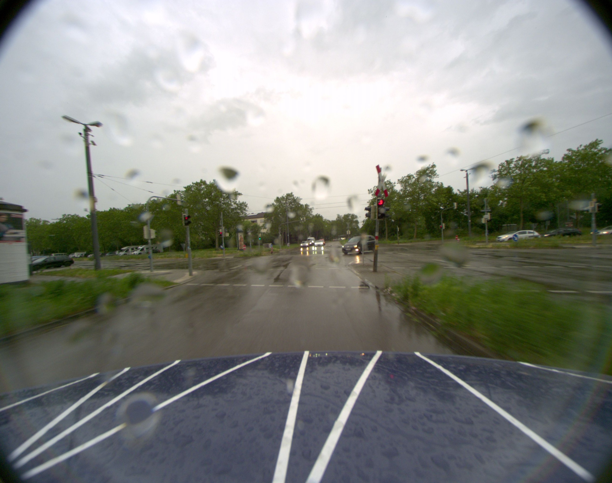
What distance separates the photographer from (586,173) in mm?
31978

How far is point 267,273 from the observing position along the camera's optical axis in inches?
426

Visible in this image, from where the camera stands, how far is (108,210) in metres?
74.4

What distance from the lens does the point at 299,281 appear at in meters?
8.57

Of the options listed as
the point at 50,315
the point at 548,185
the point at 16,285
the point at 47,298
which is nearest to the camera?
the point at 50,315

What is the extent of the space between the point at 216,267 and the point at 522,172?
46.3 metres

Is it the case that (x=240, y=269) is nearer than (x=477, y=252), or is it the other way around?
(x=240, y=269)

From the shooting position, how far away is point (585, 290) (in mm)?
5673

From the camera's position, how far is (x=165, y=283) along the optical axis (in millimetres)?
8272

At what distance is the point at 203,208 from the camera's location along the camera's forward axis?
4783 centimetres

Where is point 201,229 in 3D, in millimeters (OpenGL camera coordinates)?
(-25277, 3428, -51478)

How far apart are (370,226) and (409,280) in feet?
193

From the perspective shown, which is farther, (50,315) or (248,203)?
(248,203)

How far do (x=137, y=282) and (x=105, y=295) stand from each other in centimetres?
157

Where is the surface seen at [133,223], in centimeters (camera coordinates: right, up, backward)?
(-5001, 596, -6174)

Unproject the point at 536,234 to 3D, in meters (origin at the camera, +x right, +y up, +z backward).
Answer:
(27.32, 1.10, -25.60)

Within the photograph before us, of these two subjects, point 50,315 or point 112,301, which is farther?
point 112,301

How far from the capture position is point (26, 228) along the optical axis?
37.0 ft

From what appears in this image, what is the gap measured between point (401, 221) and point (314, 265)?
4986 centimetres

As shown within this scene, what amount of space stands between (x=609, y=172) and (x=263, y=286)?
5025 cm

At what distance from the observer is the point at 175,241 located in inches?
2709

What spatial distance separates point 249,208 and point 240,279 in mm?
41583

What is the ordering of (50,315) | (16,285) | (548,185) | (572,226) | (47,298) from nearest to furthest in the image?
(50,315)
(47,298)
(16,285)
(548,185)
(572,226)
